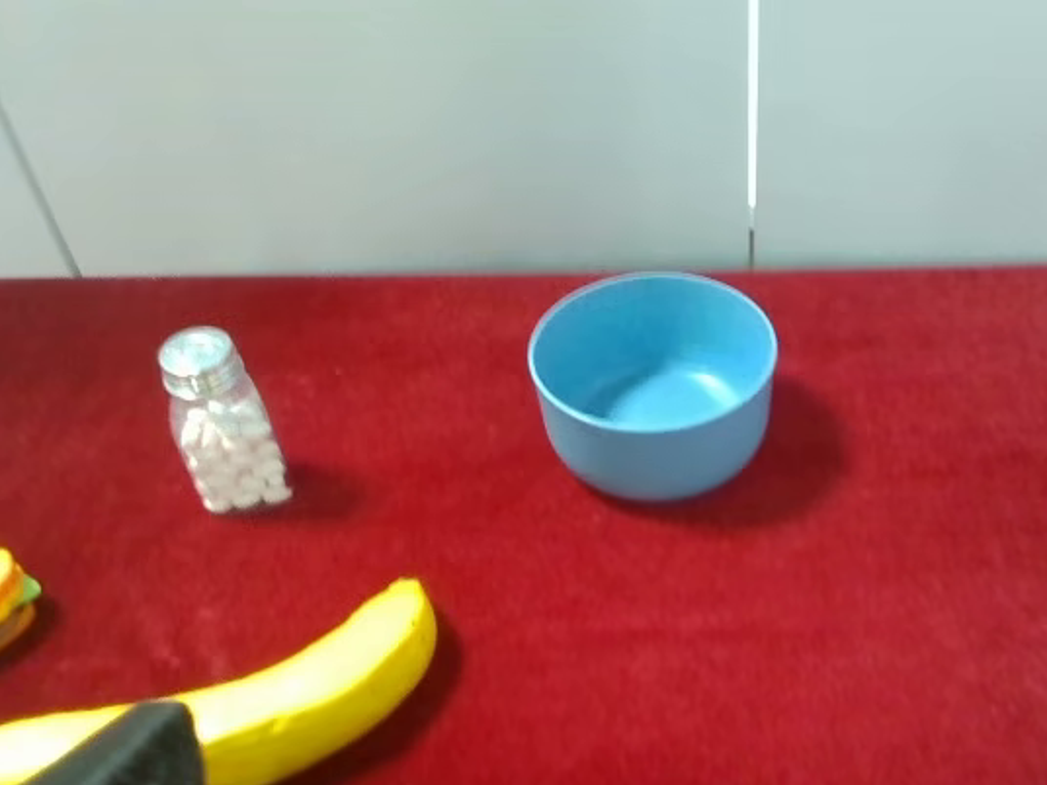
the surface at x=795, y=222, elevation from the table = 2 cm.
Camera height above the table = 39 cm.
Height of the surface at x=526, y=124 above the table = 9 cm.
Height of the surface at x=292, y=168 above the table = 7 cm.
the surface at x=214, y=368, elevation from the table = 8 cm.
